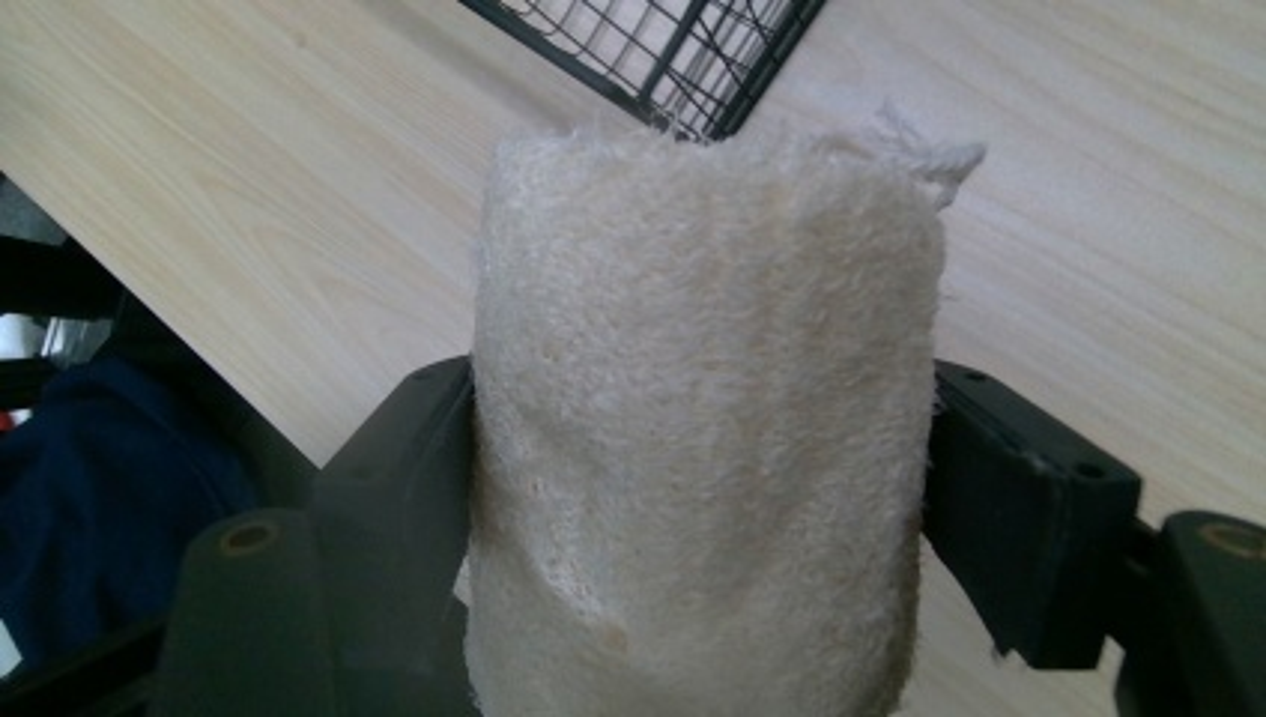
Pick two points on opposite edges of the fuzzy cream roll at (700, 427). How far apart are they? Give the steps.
Actual size ≈ 5.5 cm
Edges: (477, 423), (928, 433)
Size in the image = √((928 - 477)² + (433 - 423)²) = 451 px
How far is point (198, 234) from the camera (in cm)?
29.9
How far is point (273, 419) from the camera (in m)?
0.292
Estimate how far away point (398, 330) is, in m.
0.263
